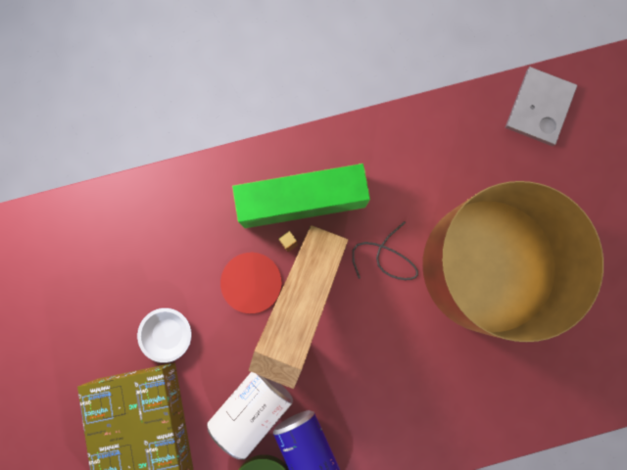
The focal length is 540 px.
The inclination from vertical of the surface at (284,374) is 42°.
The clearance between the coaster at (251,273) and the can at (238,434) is 8.3 cm.
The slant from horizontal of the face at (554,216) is 89°.
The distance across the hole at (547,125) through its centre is 2.8 cm.
